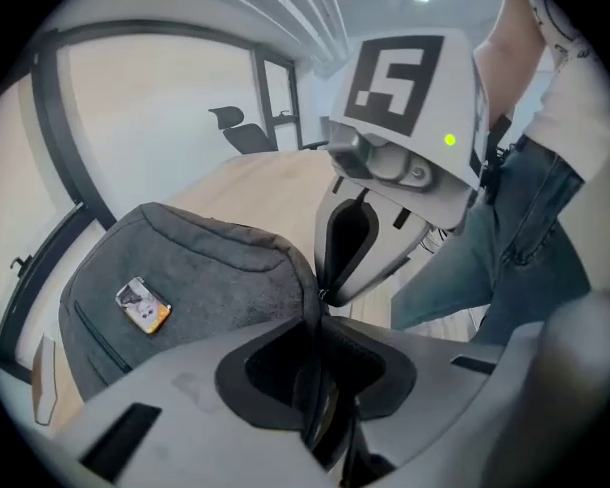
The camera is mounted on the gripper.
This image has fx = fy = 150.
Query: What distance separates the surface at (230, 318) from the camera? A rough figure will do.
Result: Its depth is about 5 inches.
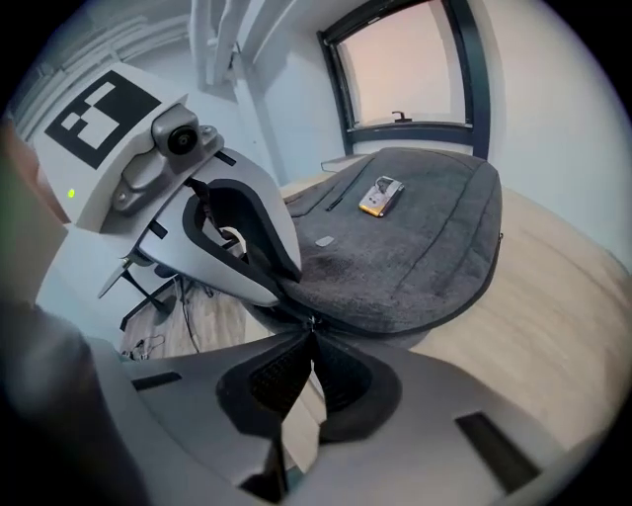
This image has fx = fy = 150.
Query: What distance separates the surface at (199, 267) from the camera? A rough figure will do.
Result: Its depth is about 3 inches.
